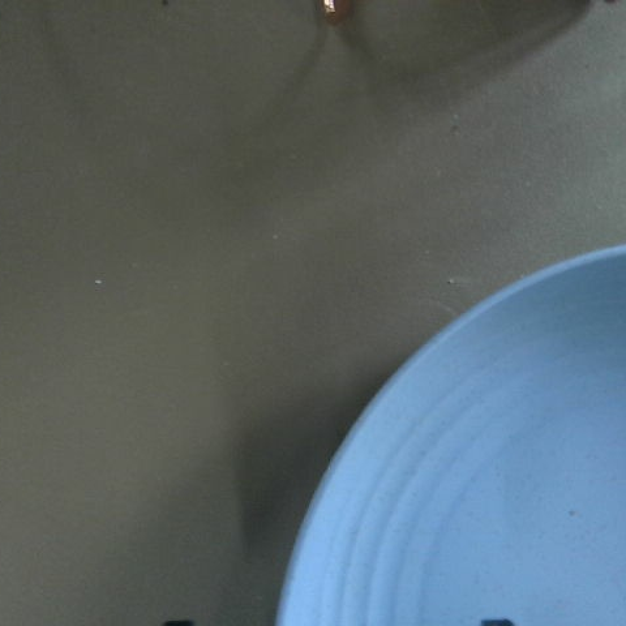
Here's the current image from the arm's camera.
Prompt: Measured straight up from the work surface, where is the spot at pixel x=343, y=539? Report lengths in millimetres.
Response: Measured up from the work surface, the spot at pixel x=343, y=539 is at 17 mm.

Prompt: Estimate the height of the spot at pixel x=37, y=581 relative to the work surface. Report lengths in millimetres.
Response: The spot at pixel x=37, y=581 is 0 mm above the work surface.

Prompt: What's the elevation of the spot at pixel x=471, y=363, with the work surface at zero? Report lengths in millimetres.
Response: Relative to the work surface, the height of the spot at pixel x=471, y=363 is 15 mm.

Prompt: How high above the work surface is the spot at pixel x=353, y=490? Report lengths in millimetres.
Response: The spot at pixel x=353, y=490 is 19 mm above the work surface.

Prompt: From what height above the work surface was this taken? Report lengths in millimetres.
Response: The lens's height over the work surface is 178 mm.

